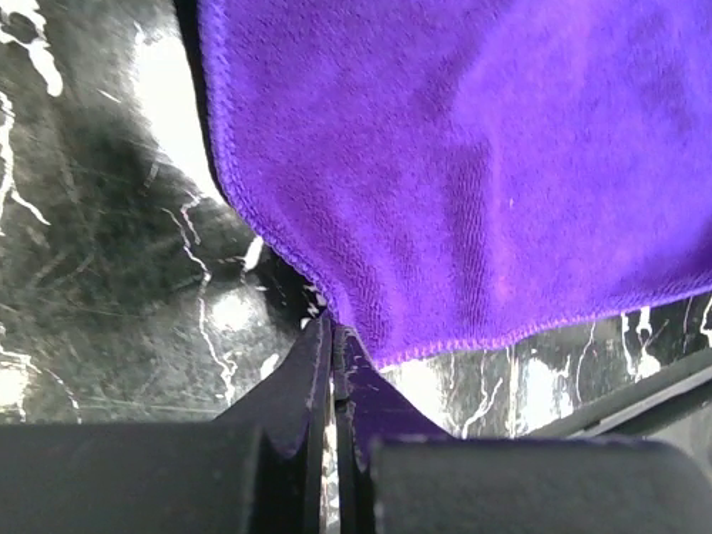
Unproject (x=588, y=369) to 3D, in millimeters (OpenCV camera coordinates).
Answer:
(108, 48, 260)

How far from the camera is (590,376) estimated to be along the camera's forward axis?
0.262 metres

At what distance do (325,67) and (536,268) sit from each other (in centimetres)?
11.2

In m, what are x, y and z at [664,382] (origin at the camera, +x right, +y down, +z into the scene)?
(0.165, 0.062, 0.299)

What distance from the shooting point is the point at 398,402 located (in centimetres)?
9.2

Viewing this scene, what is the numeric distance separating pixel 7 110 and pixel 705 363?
1.128 ft

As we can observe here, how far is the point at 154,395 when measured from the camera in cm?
16.6

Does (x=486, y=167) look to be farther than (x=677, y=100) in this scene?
No

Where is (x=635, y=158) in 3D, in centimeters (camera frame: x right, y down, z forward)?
(10.7, -4.1, 21.5)

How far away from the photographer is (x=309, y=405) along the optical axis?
0.089 metres

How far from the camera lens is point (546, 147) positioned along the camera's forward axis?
7.67 inches

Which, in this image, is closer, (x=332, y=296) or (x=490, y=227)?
(x=332, y=296)

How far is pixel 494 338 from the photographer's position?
21.0 centimetres

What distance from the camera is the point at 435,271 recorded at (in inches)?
7.42

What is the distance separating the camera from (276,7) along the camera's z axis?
0.456ft

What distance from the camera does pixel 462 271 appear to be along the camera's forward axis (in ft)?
0.635

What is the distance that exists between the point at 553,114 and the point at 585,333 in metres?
0.107

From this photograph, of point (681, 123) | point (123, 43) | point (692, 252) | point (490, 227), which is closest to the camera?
point (123, 43)

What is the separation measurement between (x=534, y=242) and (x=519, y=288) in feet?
0.059

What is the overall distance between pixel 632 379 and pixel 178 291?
23.1 centimetres

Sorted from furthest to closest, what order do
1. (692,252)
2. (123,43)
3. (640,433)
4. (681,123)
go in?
1. (640,433)
2. (692,252)
3. (681,123)
4. (123,43)

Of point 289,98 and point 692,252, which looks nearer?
point 289,98

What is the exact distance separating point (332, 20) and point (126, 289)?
0.301ft
